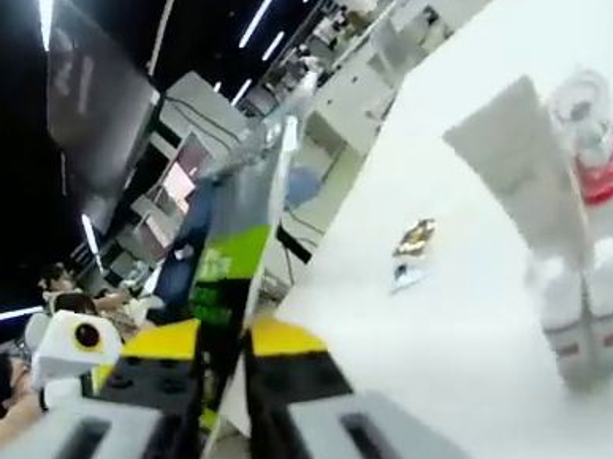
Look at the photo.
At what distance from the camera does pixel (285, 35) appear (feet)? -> 16.1
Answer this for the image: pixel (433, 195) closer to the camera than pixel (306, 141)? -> yes
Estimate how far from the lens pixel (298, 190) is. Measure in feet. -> 12.3
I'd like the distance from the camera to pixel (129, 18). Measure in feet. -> 7.9
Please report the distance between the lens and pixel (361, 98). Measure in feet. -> 8.5
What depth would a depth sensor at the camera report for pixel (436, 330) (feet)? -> 1.0
